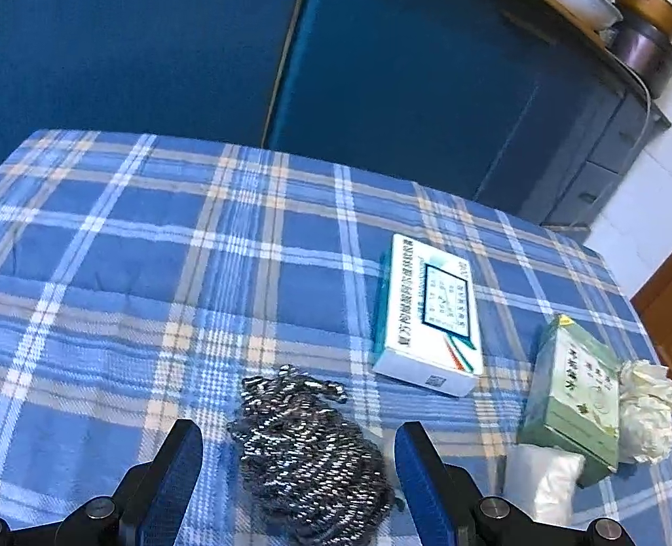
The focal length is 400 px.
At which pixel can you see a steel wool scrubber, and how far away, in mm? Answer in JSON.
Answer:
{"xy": [311, 457], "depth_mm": 105}

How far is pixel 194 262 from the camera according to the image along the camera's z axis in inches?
7.75

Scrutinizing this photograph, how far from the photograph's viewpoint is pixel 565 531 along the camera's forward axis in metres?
0.063

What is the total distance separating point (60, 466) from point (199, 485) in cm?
5.3

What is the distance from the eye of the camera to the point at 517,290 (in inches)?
10.53

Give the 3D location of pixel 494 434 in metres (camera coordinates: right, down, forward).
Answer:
(0.079, 0.076, 0.175)

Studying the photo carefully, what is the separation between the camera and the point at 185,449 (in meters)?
0.093

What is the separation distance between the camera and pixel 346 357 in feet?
0.598

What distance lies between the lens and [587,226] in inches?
47.80

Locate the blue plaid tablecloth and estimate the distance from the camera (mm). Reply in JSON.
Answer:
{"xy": [82, 302], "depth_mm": 159}

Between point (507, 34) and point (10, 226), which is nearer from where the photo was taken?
point (10, 226)

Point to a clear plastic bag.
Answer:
[543, 480]

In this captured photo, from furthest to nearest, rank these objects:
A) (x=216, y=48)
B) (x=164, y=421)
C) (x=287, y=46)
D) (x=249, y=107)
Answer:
(x=249, y=107), (x=287, y=46), (x=216, y=48), (x=164, y=421)

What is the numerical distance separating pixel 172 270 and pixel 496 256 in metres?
0.226

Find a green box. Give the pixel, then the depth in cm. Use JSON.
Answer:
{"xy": [570, 392], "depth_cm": 17.5}

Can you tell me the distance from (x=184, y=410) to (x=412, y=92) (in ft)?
1.694

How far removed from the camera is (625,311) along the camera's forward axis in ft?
1.035

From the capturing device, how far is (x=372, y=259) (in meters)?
0.239

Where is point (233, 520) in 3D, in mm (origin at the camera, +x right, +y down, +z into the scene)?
(-34, 84, 117)

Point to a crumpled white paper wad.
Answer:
(648, 419)

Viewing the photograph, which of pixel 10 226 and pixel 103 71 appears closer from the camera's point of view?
pixel 10 226

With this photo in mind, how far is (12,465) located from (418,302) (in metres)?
0.191
